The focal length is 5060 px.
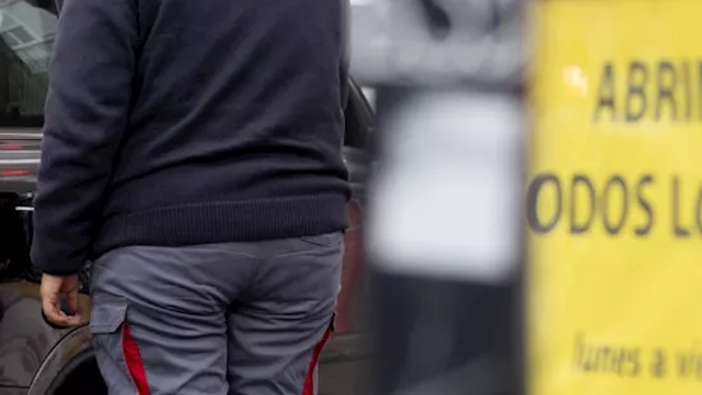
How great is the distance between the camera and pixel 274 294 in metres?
8.99

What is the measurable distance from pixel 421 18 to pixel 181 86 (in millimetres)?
4610

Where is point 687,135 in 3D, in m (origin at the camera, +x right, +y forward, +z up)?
(0.40, 6.02, 0.07)

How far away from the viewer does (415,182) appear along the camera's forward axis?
4274mm

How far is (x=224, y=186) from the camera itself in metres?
8.85

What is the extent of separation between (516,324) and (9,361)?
4985 millimetres

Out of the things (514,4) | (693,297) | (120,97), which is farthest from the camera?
(120,97)

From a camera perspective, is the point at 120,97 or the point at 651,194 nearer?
the point at 651,194

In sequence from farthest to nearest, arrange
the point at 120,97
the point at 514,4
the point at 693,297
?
the point at 120,97, the point at 693,297, the point at 514,4

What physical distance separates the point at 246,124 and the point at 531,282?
2.55m

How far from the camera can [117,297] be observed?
29.2 feet

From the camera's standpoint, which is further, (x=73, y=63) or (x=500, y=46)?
(x=73, y=63)

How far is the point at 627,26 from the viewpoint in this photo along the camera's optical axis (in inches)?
243

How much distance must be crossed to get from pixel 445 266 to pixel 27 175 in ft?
17.6

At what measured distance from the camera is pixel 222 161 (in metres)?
8.90

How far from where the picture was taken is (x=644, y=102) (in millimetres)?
6135

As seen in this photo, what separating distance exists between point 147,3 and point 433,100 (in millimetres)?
4599

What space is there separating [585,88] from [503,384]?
81.0 inches

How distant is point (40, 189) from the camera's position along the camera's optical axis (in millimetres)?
8839

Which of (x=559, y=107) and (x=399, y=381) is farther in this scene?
(x=559, y=107)

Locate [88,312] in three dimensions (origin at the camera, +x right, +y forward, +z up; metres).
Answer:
(-0.52, 10.07, -0.23)

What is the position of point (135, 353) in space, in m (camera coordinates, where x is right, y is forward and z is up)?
(-0.38, 8.87, -0.27)

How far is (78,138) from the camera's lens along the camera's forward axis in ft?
28.6
